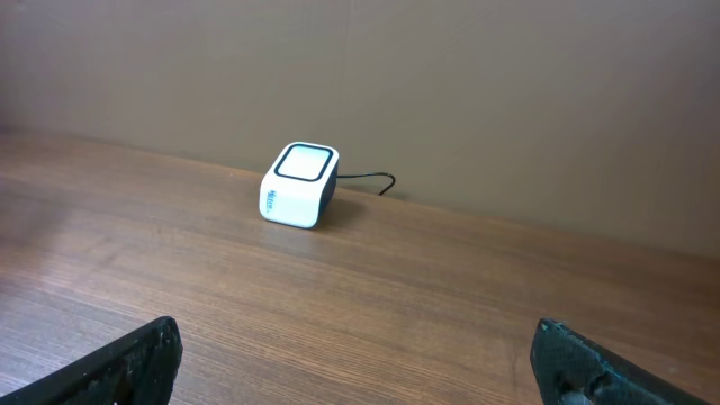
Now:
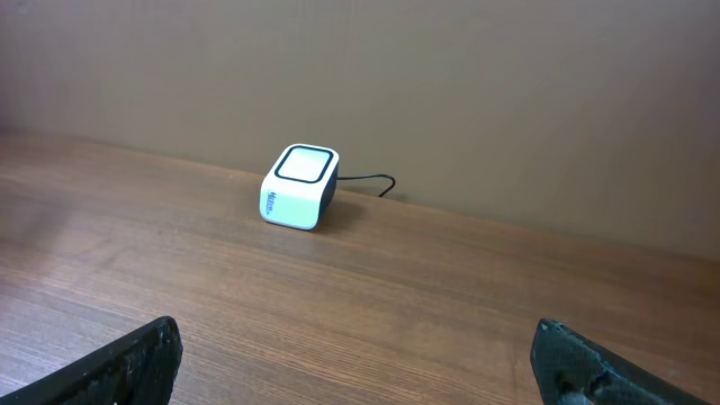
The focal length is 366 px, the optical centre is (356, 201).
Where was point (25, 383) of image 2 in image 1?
[25, 381]
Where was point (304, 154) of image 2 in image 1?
[304, 152]
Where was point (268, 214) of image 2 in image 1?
[267, 212]
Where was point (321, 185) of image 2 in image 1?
[321, 183]
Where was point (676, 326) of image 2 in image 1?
[676, 324]
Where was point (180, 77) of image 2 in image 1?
[179, 75]
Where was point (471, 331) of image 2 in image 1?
[472, 329]
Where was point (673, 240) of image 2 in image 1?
[673, 238]
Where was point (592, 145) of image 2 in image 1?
[592, 143]
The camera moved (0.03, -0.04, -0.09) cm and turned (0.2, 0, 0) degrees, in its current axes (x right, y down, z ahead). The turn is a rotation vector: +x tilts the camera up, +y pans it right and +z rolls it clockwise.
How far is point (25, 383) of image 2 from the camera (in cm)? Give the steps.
Match in image 1: (25, 381)
Lens distortion: small
Without the rotation = (25, 381) rotated by (-0.2, 0, 0) degrees = (24, 383)
Shift in x = 24 - 25 = -1 px, too small to triangulate
Estimated depth: about 27.2 cm
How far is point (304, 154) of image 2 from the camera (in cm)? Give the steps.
Match in image 1: (304, 152)
Lens distortion: small
Without the rotation = (304, 152) rotated by (-0.2, 0, 0) degrees = (304, 153)
Shift in y = 153 - 154 = -1 px, too small to triangulate
Estimated depth: about 56.0 cm
